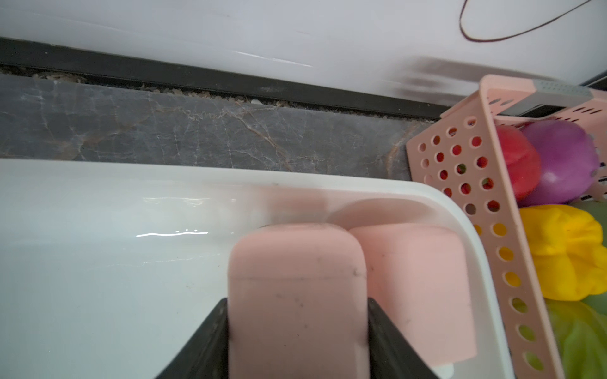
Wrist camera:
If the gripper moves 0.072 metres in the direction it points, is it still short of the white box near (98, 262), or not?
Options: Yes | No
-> No
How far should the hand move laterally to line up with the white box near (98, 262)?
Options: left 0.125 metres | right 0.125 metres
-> left 0.125 metres
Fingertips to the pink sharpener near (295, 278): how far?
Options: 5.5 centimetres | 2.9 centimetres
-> 2.9 centimetres
